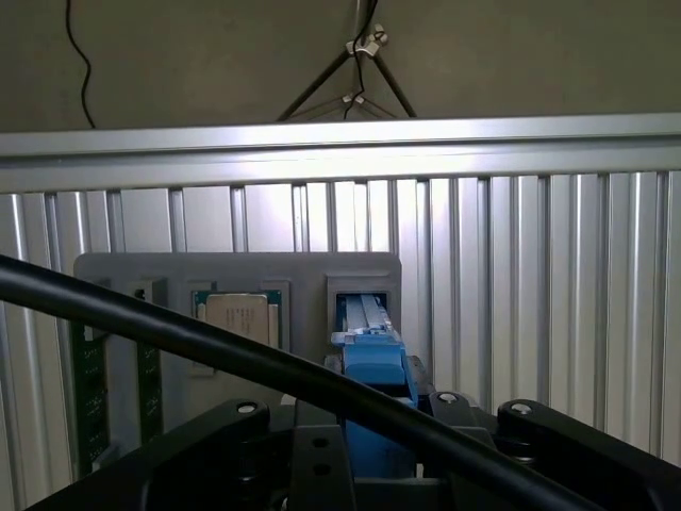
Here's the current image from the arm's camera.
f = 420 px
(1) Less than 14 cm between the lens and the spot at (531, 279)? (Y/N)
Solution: N
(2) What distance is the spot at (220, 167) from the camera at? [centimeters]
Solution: about 26.6 cm
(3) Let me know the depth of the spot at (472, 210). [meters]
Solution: about 0.273 m
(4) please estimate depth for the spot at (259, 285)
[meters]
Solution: about 0.258 m
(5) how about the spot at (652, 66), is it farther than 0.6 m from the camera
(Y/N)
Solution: Y
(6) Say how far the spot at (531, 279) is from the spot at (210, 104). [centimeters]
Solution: about 99.8 cm
